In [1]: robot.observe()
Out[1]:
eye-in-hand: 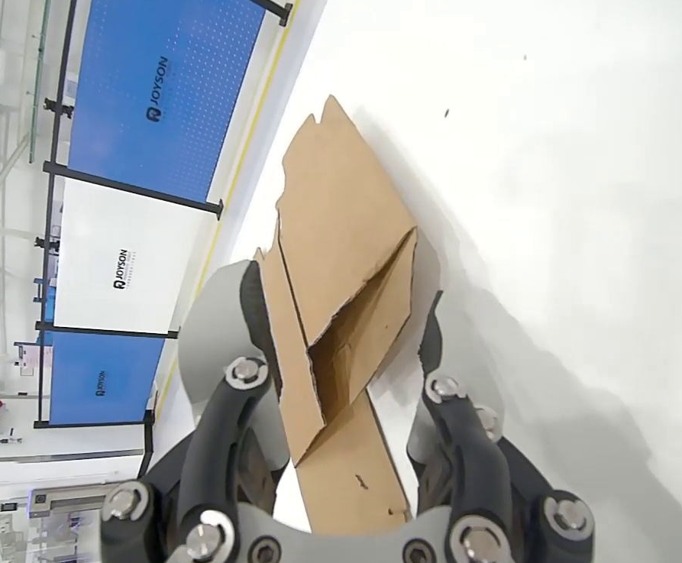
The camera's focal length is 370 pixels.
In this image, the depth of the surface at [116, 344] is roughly 3135 millimetres.
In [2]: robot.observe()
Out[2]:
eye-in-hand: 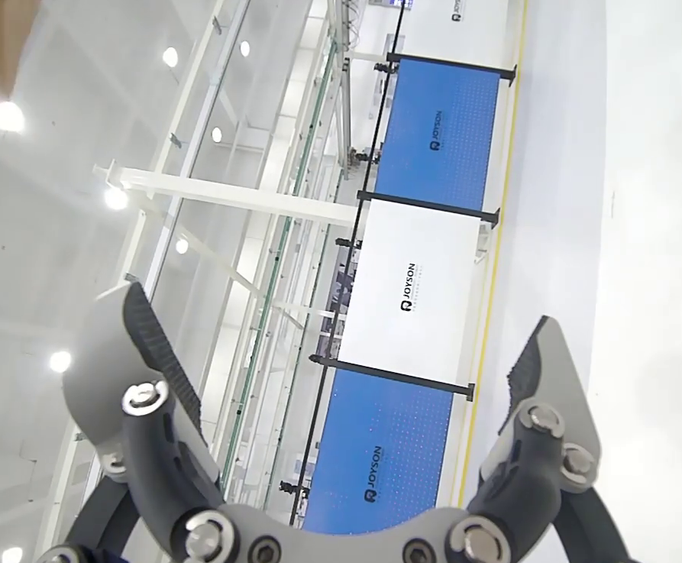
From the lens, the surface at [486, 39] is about 3455 millimetres away.
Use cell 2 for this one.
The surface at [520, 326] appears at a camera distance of 2089 millimetres.
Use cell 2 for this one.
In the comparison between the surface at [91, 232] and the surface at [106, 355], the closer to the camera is the surface at [106, 355].
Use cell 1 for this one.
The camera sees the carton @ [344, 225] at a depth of 176 millimetres.
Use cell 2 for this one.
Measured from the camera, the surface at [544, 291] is 1884 millimetres away.
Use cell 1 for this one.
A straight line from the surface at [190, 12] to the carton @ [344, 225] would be 2657 millimetres long.
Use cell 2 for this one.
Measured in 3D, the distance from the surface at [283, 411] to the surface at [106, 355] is 5844 millimetres.
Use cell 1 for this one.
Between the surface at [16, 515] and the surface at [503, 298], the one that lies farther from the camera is the surface at [16, 515].
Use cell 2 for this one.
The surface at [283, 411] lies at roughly 5518 millimetres from the camera.
